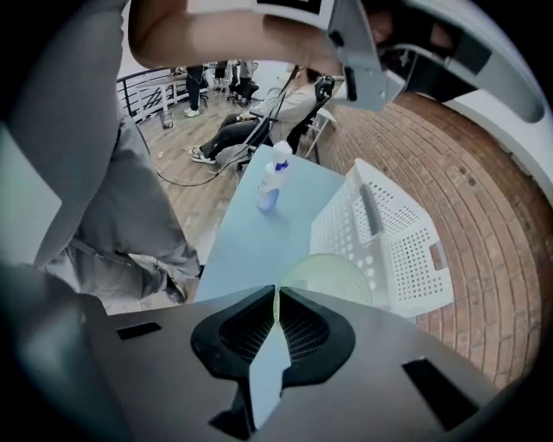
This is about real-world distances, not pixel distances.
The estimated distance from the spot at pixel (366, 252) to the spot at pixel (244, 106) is 3268 millimetres.
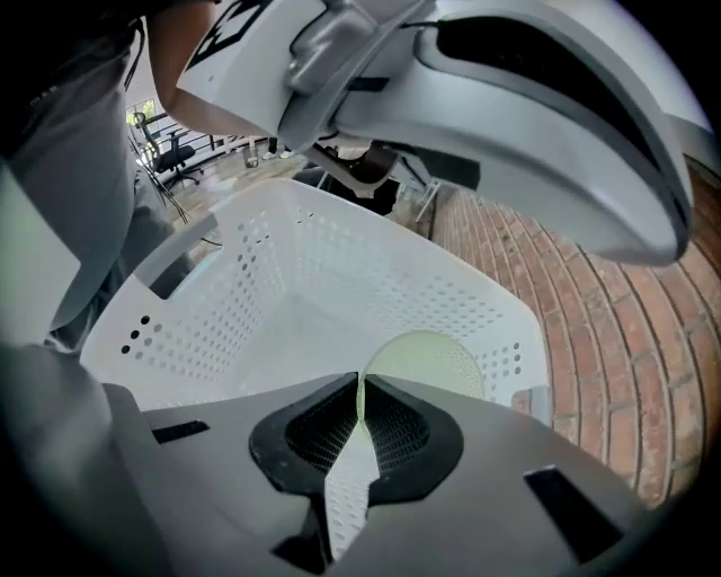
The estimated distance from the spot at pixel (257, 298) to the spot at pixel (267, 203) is 132 millimetres.
